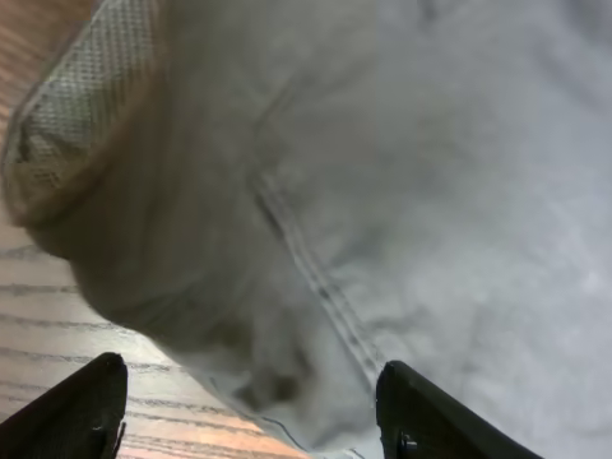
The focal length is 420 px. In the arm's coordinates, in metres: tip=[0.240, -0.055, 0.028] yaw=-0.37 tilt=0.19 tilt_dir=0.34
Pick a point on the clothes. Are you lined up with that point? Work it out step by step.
Clothes: pixel (267, 255)
Going straight down, the gripper lands at: (238, 316)
Offset right in the image ≈ 0.008 m
Offset up in the image ≈ 0.018 m
Image right, in the arm's axes = (cos(yaw), sin(yaw)) = (cos(-0.37), sin(-0.37)) = (0.932, -0.362)
Image up, in the arm's axes = (-sin(yaw), cos(yaw)) = (0.362, 0.932)
Move = offset right · image right + offset up · image up = 0.008 · (0.932, -0.362) + 0.018 · (0.362, 0.932) = (0.014, 0.014) m
Target = tip + move = (0.240, -0.055) + (0.014, 0.014) = (0.254, -0.041) m
Length of the move = √(0.014² + 0.014²) = 0.01980 m
Lined up (within 0.02 m)? 0.01980 < 0.02, so yes
